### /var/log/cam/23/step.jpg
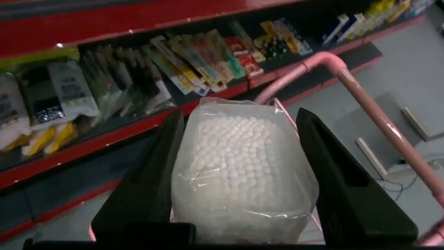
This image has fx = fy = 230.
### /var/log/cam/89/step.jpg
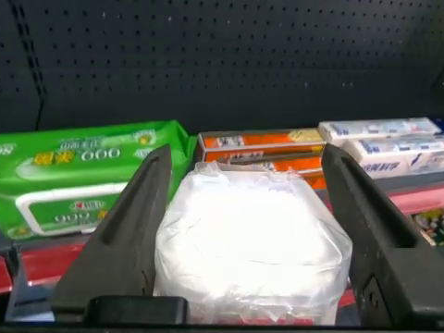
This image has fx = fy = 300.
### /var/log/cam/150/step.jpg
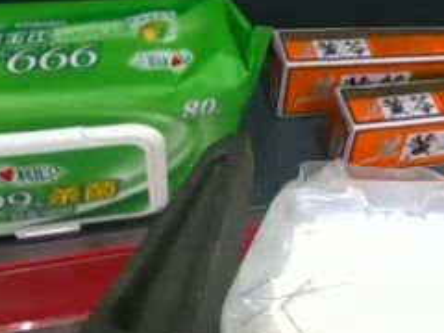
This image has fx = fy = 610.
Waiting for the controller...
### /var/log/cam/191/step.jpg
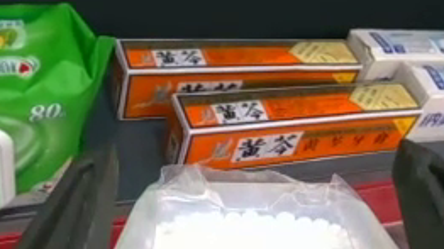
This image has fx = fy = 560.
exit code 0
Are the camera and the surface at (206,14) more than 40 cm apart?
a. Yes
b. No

a

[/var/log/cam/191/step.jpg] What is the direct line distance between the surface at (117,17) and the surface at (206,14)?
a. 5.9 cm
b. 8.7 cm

b

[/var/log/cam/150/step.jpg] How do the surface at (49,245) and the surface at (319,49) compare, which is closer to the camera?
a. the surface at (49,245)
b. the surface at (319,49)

a

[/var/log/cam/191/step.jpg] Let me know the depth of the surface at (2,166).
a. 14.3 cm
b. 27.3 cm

b

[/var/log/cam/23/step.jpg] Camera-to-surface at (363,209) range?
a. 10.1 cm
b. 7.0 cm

b

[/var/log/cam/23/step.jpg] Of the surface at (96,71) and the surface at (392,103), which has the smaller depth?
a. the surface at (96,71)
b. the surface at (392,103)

a

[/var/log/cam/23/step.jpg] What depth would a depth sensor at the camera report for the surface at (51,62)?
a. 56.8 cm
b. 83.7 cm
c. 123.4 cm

a

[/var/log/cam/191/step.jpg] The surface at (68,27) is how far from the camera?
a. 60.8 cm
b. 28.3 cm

b

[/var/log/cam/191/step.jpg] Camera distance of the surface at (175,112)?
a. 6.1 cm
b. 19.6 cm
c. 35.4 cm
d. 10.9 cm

c

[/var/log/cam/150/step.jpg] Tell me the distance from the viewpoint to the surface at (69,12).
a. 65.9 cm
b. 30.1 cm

b

